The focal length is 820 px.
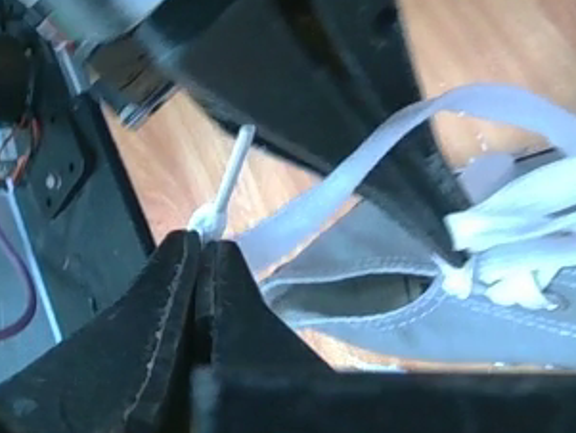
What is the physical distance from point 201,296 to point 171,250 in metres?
0.024

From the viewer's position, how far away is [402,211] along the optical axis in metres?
0.201

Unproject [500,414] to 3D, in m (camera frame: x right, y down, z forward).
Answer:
(0.008, 0.008, 0.034)

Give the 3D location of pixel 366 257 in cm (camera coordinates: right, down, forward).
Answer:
(2.7, 1.4, 29.0)

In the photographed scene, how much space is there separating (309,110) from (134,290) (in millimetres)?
70

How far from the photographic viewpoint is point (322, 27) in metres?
0.160

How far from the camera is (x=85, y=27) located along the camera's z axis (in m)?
0.093

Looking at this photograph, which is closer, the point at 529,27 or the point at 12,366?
the point at 529,27

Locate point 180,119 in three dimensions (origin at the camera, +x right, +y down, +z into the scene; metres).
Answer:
(-0.060, -0.054, 0.452)

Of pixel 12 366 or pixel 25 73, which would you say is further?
pixel 12 366

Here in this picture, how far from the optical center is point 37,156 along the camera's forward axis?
0.558 metres

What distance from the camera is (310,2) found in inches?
6.01

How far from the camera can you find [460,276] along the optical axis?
232 millimetres

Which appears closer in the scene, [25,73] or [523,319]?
[523,319]

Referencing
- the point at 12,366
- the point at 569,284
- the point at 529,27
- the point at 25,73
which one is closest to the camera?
the point at 569,284

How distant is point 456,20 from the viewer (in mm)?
318

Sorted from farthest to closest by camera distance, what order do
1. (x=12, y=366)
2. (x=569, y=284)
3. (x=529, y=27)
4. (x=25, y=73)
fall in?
(x=12, y=366), (x=25, y=73), (x=529, y=27), (x=569, y=284)

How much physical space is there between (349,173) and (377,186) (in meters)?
0.015

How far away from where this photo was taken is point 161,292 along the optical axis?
0.114 metres

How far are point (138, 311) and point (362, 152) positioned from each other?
0.088 m

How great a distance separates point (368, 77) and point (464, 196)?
0.049 meters

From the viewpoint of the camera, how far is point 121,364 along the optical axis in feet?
0.289

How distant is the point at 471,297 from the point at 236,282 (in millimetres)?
145
